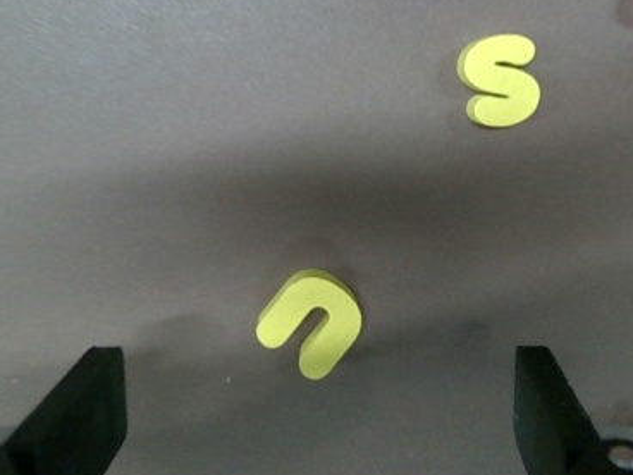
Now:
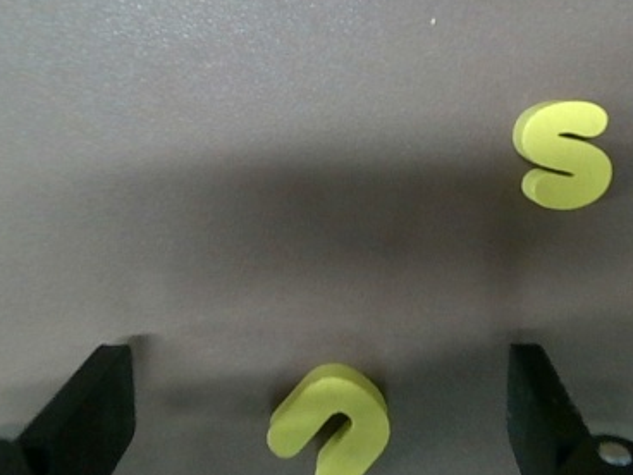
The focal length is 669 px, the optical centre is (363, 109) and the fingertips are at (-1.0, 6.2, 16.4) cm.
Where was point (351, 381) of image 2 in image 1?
[327, 280]
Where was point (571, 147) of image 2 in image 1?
[506, 74]
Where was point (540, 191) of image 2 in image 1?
[482, 113]
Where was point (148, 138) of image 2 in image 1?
[142, 79]
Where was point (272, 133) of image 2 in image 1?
[251, 71]
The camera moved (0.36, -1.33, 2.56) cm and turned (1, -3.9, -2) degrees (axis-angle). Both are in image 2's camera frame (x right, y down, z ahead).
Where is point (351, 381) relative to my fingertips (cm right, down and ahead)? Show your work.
In image 1: (327, 280)
Lens distortion: small
Without the rotation = (327, 280) rotated by (-1, 3.9, 2) degrees = (366, 292)
Disparity in y = 292 - 381 = -89 px
Pixels from centre = 292 - 109 = 183 px
Depth = (focal length * move down - pixels from centre * move ahead) / disparity = (669 * (-1.33) - 183 * 2.56) / (-89) = (-889.77 - 468.48) / (-89) = -1358.25 / (-89) = 15.3 cm
Right of the camera = (x - centre x) * depth / focal length = (351 - 363) * 15.3 / 669 = -0.3 cm
Down from the camera = (y - centre y) * depth / focal length = (381 - 109) * 15.3 / 669 = 6.2 cm
From the fingertips = (right, down, depth) - fingertips = (-0.3, 6.2, 15.3) - (-1.0, 6.2, 16.4) = (0.7, 0.0, -1.1) cm
Is that point where the fingertips would close? yes
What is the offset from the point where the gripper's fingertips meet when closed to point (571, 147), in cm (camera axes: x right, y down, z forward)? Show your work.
In image 1: (506, 74)
Lens distortion: small
Without the rotation = (506, 74) rotated by (-1, 3.9, 2) degrees = (555, 91)
Disparity in y = 91 - 147 = -56 px
Pixels from centre = 91 - 109 = -18 px
Depth = (focal length * move down - pixels from centre * move ahead) / disparity = (669 * (-1.33) - (-18) * 2.56) / (-56) = (-889.77 - (-46.08)) / (-56) = -843.69 / (-56) = 15.1 cm
Right of the camera = (x - centre x) * depth / focal length = (571 - 363) * 15.1 / 669 = 4.7 cm
Down from the camera = (y - centre y) * depth / focal length = (147 - 109) * 15.1 / 669 = 0.9 cm
From the fingertips = (right, down, depth) - fingertips = (4.7, 0.9, 15.1) - (-1.0, 6.2, 16.4) = (5.7, -5.3, -1.3) cm
Is that point where the fingertips would close? no
